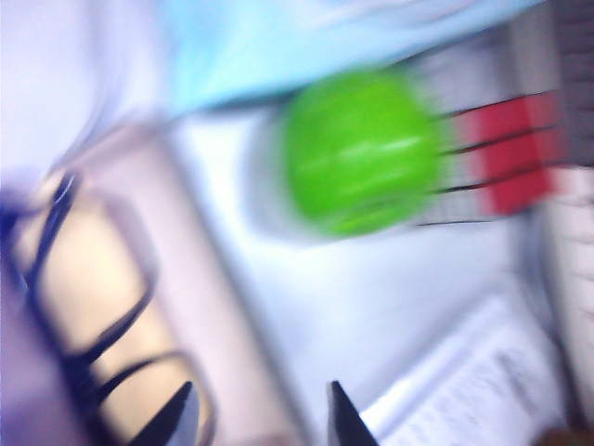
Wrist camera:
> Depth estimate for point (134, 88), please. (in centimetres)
about 20.6 centimeters
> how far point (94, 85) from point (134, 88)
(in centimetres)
about 1.7 centimeters
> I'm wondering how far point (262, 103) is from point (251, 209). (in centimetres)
about 5.8 centimeters
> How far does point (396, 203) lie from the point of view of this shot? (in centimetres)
about 19.5 centimeters
